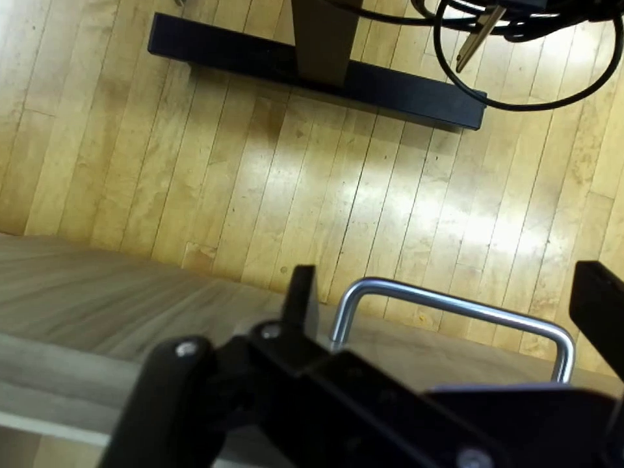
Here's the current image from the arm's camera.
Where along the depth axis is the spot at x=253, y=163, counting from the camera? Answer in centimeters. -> approximately 93.1cm
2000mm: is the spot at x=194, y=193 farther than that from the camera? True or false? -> false
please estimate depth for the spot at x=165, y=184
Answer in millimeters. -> approximately 934mm
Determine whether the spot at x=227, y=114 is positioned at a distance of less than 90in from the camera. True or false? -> true
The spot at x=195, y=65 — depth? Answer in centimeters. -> approximately 92.2cm
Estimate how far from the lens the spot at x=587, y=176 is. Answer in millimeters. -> approximately 927mm
